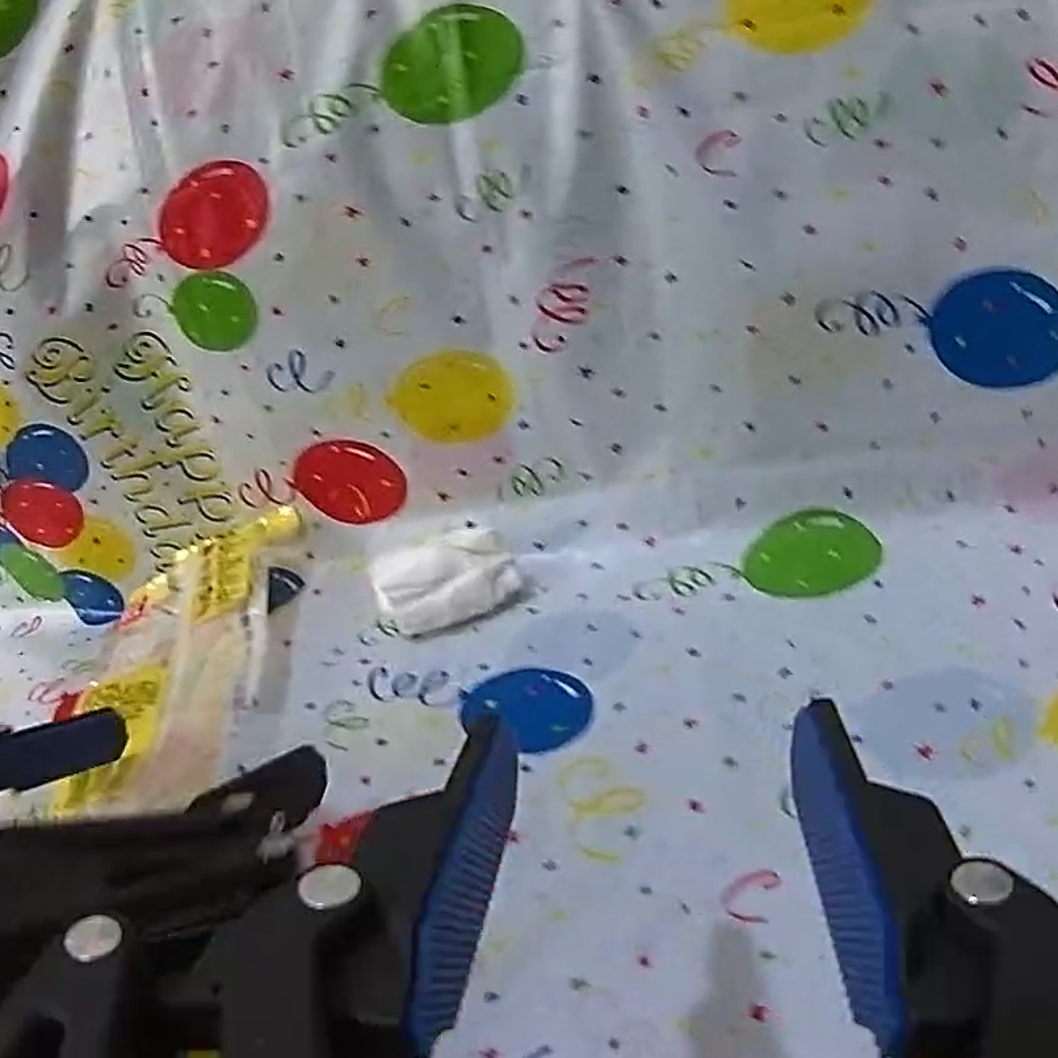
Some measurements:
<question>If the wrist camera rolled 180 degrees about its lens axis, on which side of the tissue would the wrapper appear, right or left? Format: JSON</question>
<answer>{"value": "right"}</answer>
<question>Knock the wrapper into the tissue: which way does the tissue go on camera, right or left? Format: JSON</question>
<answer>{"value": "right"}</answer>
